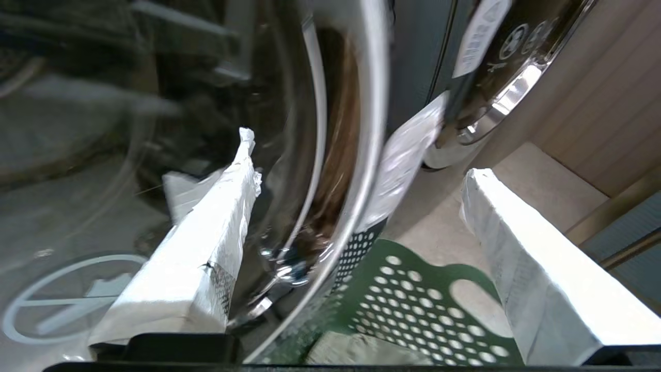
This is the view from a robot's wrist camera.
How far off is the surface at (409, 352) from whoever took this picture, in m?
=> 0.59 meters
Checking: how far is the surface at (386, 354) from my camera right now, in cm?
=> 61 centimeters
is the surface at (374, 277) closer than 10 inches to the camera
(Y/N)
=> N
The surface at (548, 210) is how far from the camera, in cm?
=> 118 centimeters
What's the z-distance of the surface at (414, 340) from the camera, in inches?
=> 22 inches
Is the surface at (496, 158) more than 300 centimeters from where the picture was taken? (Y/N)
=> N
